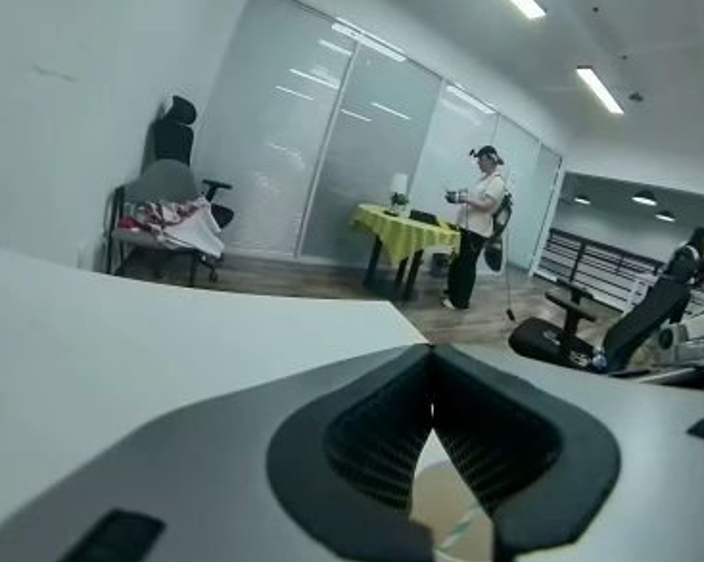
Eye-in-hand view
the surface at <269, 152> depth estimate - 2.32 m
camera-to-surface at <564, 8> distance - 1.55 m
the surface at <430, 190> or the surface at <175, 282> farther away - the surface at <430, 190>
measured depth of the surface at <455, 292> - 2.60 m
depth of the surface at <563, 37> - 1.99 m
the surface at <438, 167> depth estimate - 2.93 m
